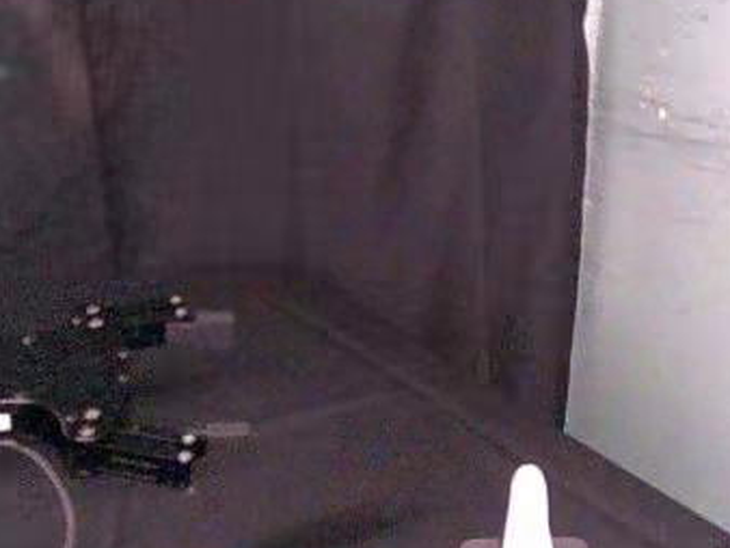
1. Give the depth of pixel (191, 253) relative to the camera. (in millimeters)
Depth: 925 mm.
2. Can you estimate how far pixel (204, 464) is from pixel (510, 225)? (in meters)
Best guess: 0.496 m.
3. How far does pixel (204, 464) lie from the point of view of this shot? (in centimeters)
Estimated at 55.9 cm.
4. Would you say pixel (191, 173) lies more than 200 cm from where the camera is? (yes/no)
no
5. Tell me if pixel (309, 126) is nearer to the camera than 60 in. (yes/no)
yes
